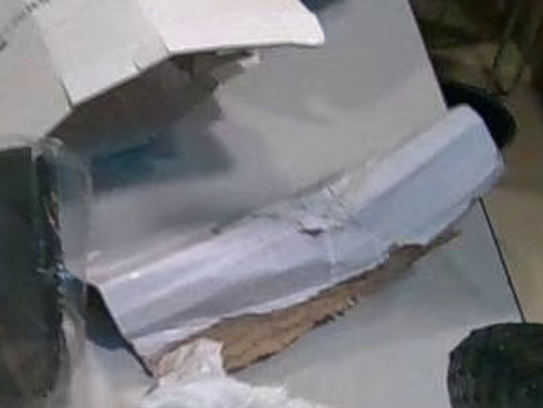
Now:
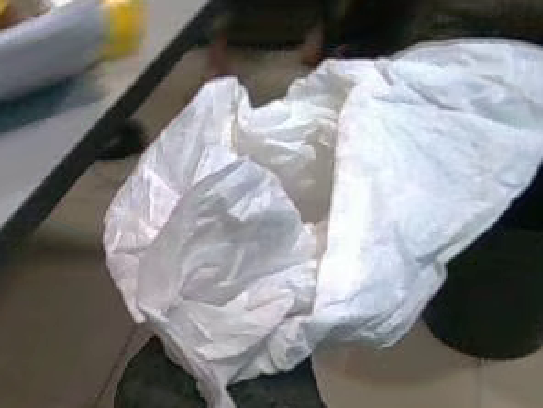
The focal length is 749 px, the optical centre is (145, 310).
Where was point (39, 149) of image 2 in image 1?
[374, 30]
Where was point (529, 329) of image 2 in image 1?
hidden
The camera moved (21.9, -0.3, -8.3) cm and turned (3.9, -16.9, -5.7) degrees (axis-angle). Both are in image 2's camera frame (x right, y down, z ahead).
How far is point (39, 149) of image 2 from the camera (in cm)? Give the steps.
Match in image 1: (374, 30)
Lens distortion: small
Without the rotation = (374, 30) rotated by (-3.9, 16.9, 5.7) degrees = (668, 87)
Parallax in x = 668 − 39 = 629 px
Pixels from centre = 668 − 145 = 523 px
Depth = (focal length × move right − pixels from centre × move ahead) ÷ parallax = (749 × 21.9 − 523 × (-8.3)) ÷ 629 = (16403.1 − (-4340.9)) ÷ 629 = 20744 ÷ 629 = 33.0 cm
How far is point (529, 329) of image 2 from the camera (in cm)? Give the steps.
Match in image 1: hidden, so can't triangulate
Estimated depth ≈ 100.4 cm
